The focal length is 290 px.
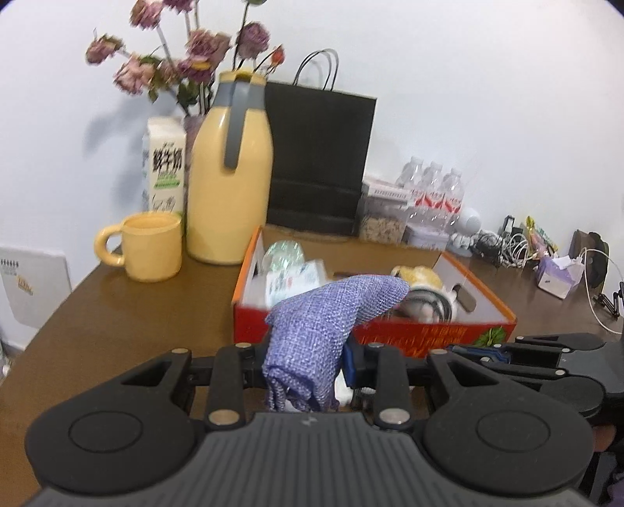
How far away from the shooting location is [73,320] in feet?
0.861

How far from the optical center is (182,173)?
0.497m

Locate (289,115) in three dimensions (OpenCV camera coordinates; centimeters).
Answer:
(-4.1, -28.8, 52.6)

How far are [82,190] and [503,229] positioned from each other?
1261 mm

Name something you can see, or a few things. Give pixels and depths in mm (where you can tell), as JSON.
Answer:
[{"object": "dark brown wooden table", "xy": [116, 312], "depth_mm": 300}, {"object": "plain white wall", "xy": [448, 97], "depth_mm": 625}, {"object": "white panel", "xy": [35, 288]}]

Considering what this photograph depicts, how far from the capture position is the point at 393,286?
156mm

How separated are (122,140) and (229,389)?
29.59 inches

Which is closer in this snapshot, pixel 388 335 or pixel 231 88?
pixel 388 335

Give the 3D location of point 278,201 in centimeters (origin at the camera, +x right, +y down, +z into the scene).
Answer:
(-6.4, -12.2, 58.7)

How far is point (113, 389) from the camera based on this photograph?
0.061 meters

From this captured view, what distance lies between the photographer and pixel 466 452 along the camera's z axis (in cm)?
4.3

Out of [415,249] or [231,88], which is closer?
[231,88]

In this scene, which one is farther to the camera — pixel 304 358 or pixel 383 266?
pixel 383 266

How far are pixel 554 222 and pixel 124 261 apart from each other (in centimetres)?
131.6

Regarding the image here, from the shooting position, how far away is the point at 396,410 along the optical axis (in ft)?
0.204

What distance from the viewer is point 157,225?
1.373ft

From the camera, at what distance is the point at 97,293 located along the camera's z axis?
32.3 centimetres
